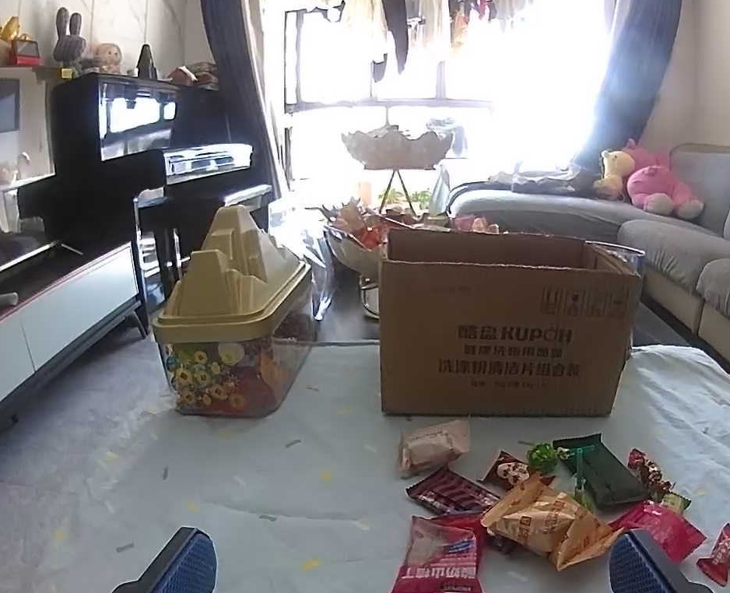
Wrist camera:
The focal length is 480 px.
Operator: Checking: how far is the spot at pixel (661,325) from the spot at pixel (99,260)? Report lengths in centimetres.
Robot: Approximately 161.4 centimetres.
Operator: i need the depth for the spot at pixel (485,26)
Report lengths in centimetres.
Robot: Approximately 312.6 centimetres.
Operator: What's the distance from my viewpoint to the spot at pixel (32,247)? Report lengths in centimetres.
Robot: Approximately 144.7 centimetres.
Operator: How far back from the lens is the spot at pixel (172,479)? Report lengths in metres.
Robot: Approximately 0.354 metres.
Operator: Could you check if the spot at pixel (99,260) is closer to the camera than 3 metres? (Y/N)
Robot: Y.
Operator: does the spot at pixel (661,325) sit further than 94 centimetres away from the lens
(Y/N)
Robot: N.
